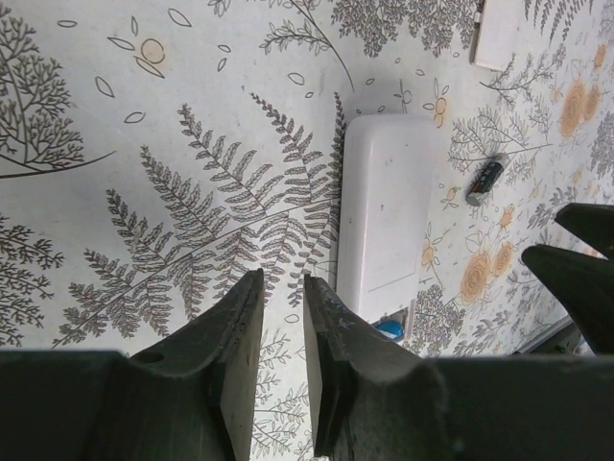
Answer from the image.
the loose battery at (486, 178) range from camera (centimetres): 27.6
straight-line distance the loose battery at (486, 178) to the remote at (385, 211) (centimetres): 11.7
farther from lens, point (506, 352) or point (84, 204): point (506, 352)
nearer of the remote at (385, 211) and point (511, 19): remote at (385, 211)
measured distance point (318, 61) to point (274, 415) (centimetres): 17.0
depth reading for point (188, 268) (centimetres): 15.6
